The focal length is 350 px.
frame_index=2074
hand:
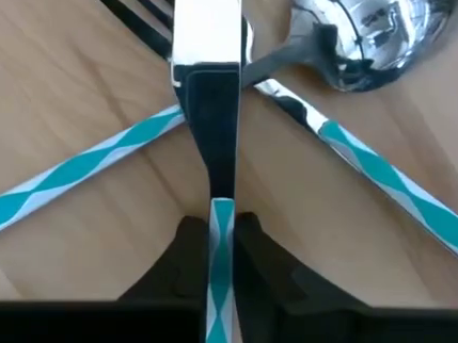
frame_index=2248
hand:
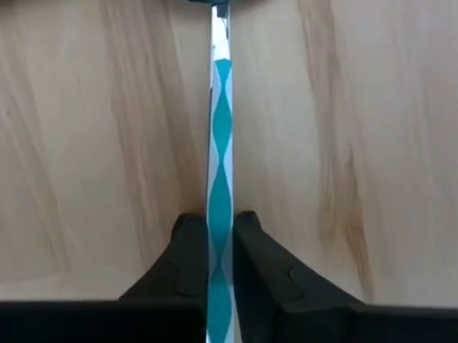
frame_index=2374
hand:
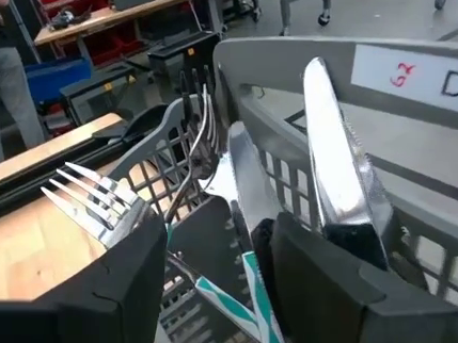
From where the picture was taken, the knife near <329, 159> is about 103 mm away.
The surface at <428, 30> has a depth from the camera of 2933 mm.
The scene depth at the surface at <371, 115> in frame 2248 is 86 mm.
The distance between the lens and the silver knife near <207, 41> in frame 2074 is 82 mm.
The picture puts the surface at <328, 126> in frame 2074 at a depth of 89 mm.
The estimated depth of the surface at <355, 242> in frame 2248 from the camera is 91 mm.
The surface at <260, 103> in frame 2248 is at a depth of 84 mm.
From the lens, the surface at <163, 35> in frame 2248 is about 82 mm away.
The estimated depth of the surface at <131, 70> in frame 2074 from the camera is 90 mm.
